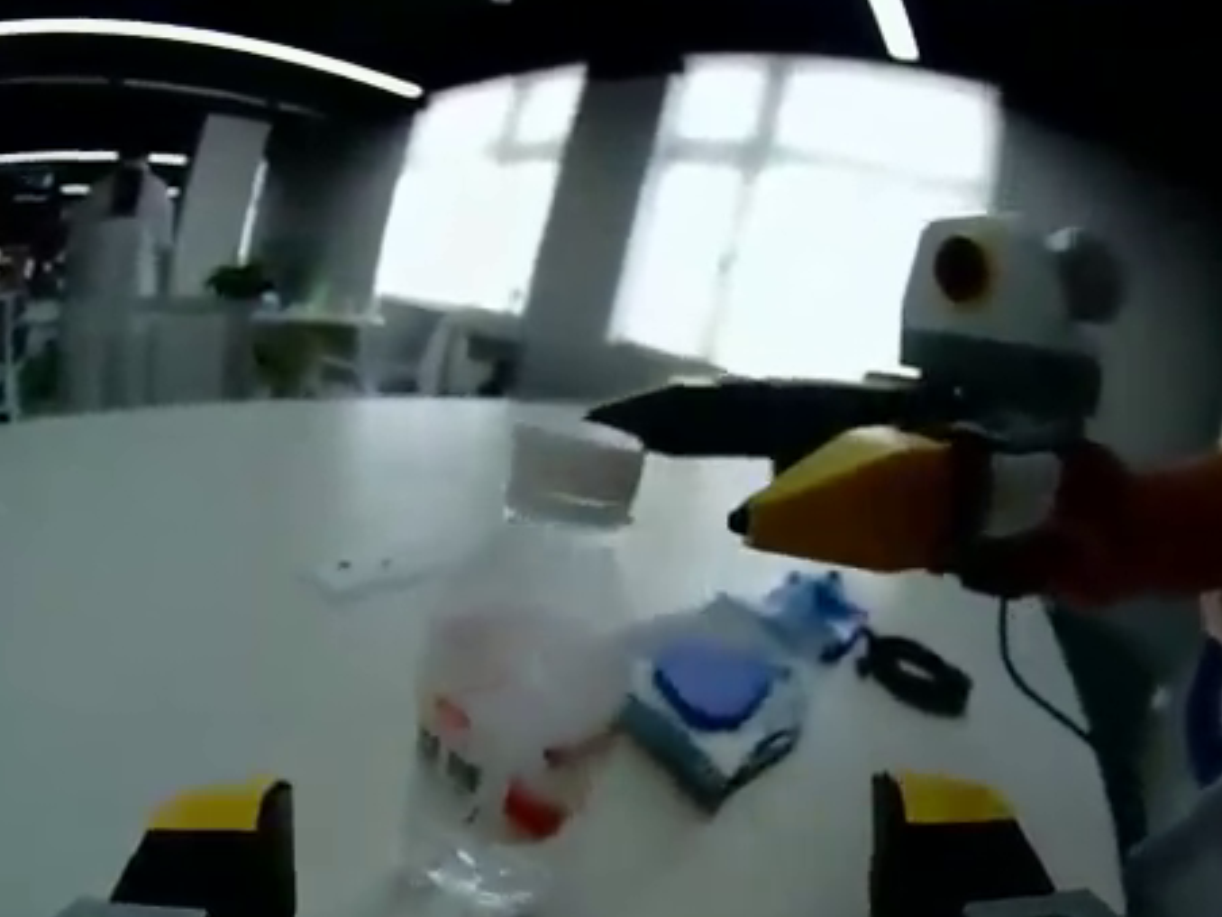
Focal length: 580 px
Input: For the bottle near (525, 661), is its width over 10 centimeters?
Output: No
